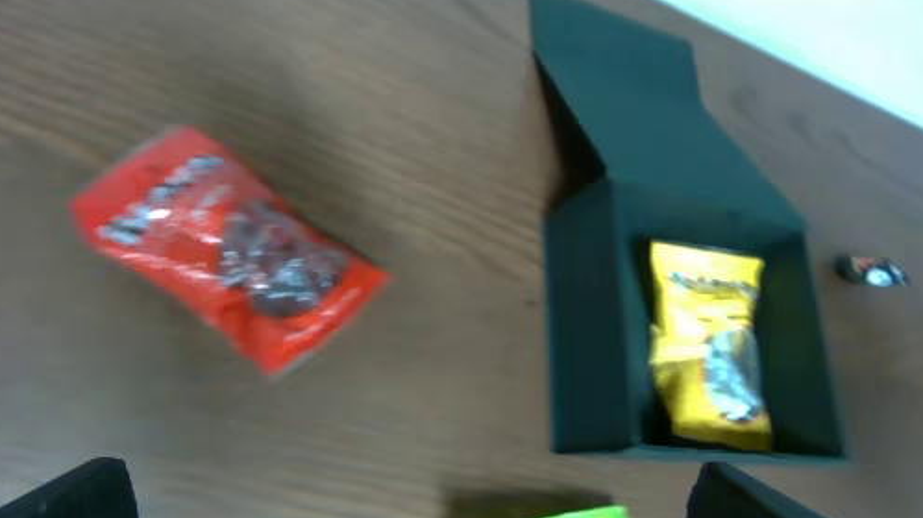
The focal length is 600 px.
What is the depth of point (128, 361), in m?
0.328
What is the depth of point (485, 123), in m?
0.476
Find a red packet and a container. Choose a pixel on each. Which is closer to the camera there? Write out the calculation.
Red packet: pixel (226, 250), depth: about 32.7 cm
Container: pixel (620, 82), depth: about 53.9 cm
Comparison: 32.7 < 53.9
Answer: red packet
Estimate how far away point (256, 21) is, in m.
0.420
